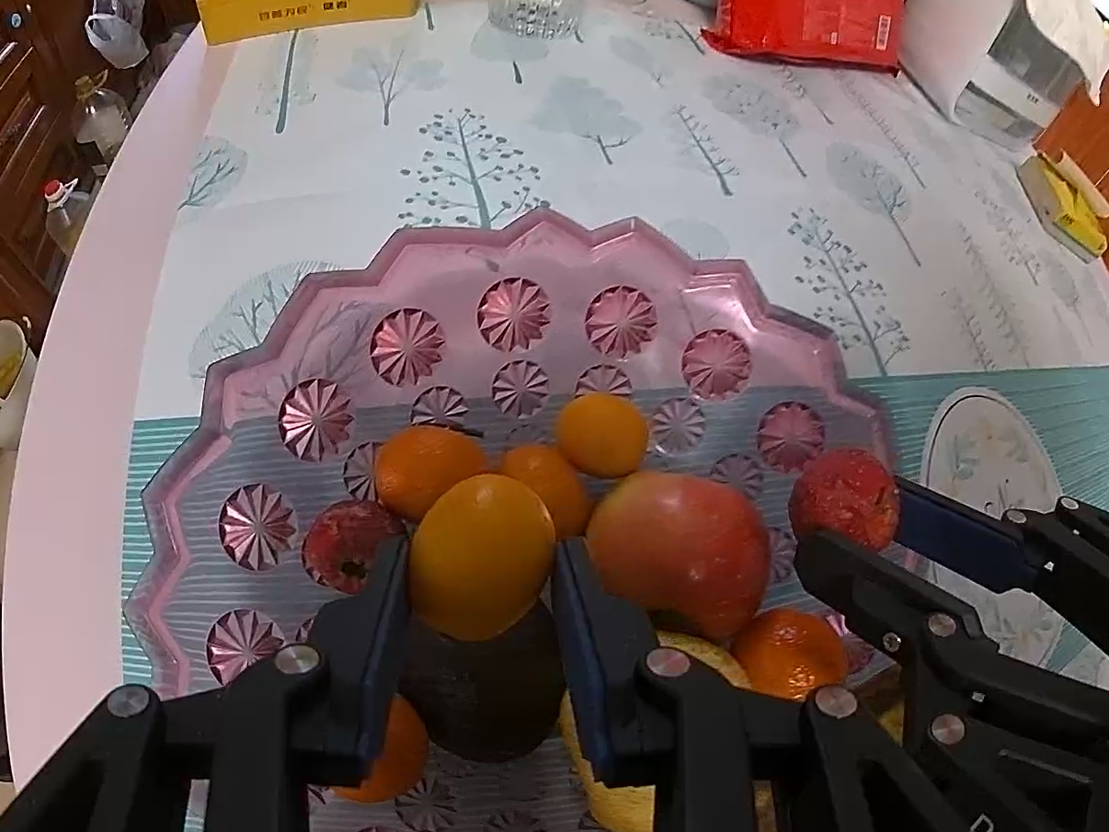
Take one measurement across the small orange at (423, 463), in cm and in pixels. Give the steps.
True span: about 3.6 cm
Endpoints: (378, 498), (463, 433)
Span in pixels = sqrt((463 - 378)^2 + (498 - 433)^2) = 107 px
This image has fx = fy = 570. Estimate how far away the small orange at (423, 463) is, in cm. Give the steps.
Depth = focal length * true span / span in pixels = 570 * 3.6 / 107 = 19.2 cm
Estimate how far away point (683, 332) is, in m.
0.212
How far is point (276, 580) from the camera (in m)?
0.177
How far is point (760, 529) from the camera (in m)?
0.173
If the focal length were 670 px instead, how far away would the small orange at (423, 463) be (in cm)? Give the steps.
Depth = focal length * true span / span in pixels = 670 * 3.6 / 107 = 22.5 cm
